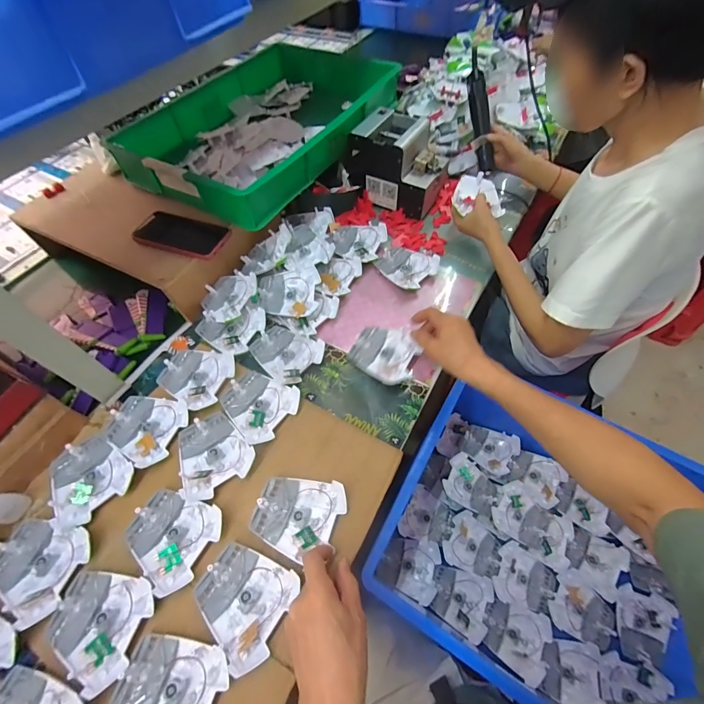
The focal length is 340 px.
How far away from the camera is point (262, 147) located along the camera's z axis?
66.7 centimetres

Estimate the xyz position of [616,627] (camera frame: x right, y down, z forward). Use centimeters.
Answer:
(45.9, 47.9, 59.7)

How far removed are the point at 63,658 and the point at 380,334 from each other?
54.8cm

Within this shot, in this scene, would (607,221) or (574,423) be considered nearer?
(574,423)

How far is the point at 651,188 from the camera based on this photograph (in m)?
0.40

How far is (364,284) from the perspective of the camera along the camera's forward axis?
658mm

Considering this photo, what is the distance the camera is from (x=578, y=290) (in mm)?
484

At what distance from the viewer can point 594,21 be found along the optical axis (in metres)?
0.38

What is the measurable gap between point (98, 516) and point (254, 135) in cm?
70.3

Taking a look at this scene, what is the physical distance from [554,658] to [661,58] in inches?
33.67

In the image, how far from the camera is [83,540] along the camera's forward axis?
42.1cm

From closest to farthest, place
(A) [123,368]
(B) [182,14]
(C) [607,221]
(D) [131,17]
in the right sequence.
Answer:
1. (D) [131,17]
2. (B) [182,14]
3. (C) [607,221]
4. (A) [123,368]

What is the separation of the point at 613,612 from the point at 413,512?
14.77 inches

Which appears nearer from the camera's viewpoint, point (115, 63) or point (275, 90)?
point (115, 63)

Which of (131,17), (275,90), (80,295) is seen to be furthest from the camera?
(275,90)

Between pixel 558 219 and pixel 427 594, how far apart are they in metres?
0.71

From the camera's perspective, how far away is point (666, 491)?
348mm

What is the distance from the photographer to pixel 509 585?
62.5 centimetres

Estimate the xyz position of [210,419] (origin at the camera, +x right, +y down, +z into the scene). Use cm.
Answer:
(-21.0, 10.1, 50.9)

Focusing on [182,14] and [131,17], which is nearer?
[131,17]

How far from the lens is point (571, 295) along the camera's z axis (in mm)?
496

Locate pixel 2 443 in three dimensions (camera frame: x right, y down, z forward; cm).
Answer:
(-46.0, 12.1, 45.3)

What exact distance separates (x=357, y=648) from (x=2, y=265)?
0.96m
